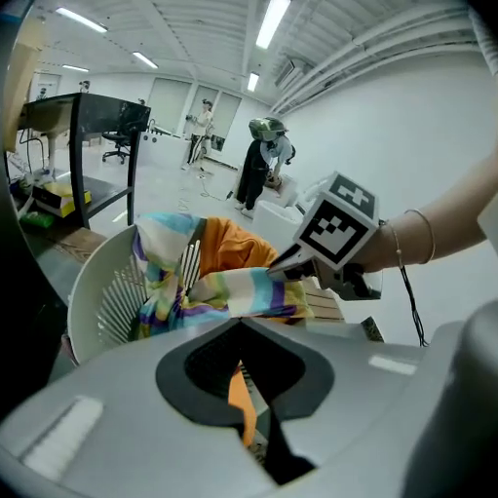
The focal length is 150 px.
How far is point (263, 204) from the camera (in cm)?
149.9
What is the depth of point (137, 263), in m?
0.25
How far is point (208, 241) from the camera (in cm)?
32.9
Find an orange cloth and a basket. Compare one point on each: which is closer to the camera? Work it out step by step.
Orange cloth: pixel (227, 247), depth ≈ 32.2 cm
Basket: pixel (108, 295), depth ≈ 18.8 cm
Comparison: 18.8 < 32.2
Answer: basket
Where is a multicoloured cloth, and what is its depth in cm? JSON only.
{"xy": [160, 236], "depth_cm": 24.6}
